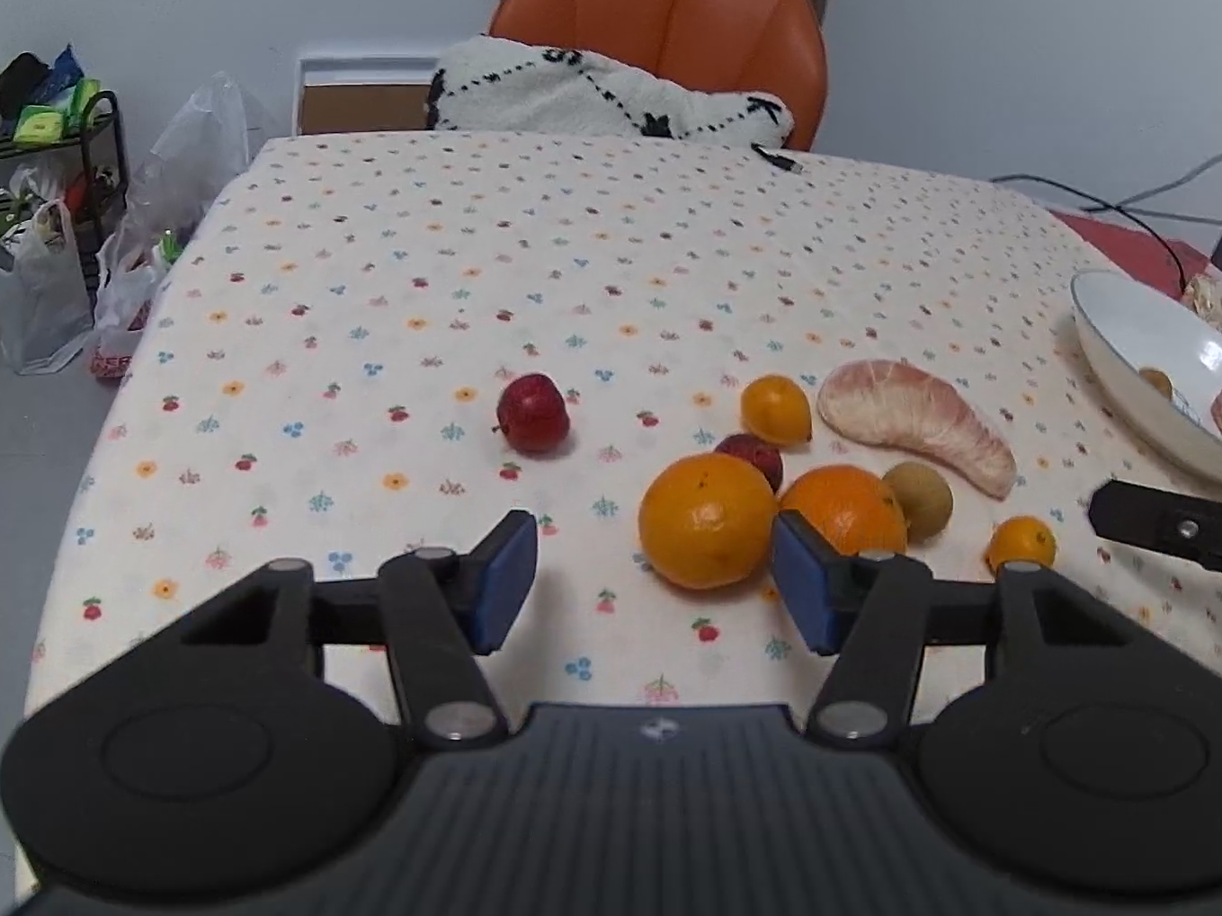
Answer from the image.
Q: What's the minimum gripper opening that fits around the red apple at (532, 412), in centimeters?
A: 2.3 centimeters.
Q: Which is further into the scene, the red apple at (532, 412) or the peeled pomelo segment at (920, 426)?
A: The peeled pomelo segment.
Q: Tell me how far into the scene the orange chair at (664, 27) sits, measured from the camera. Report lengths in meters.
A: 0.899 meters.
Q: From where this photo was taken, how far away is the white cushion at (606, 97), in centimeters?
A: 80.6 centimeters.
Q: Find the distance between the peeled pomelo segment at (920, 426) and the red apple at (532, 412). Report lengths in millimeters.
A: 152 millimeters.
